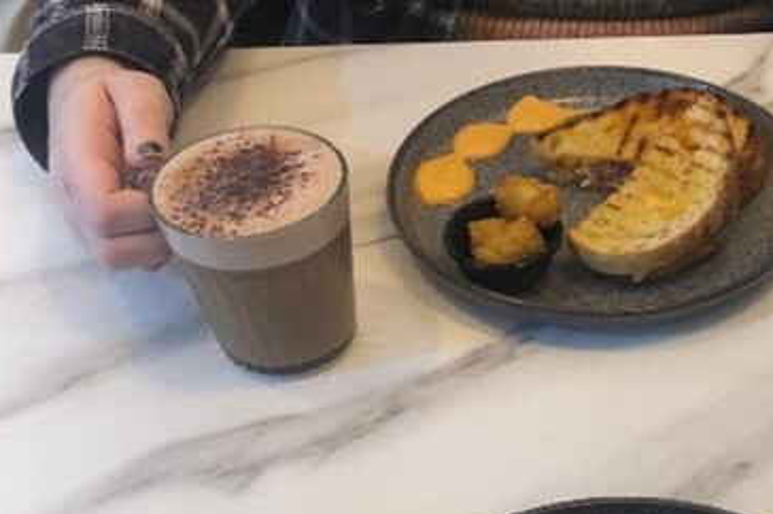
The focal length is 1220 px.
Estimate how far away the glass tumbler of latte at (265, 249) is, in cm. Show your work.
Endpoints: (260, 125), (260, 373)
True size ≈ 18.1 cm
Size in the image = 373 − 125 = 248 px
Distance = focal length × true size / size in the image = 1220 × 18.1 / 248 = 89.0 cm
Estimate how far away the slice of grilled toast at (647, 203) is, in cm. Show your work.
Endpoints: (568, 230), (740, 166)
True size ≈ 15.6 cm
Size in the image = √((740 − 568)² + (230 − 166)²) = 184 px
Distance = focal length × true size / size in the image = 1220 × 15.6 / 184 = 103.4 cm
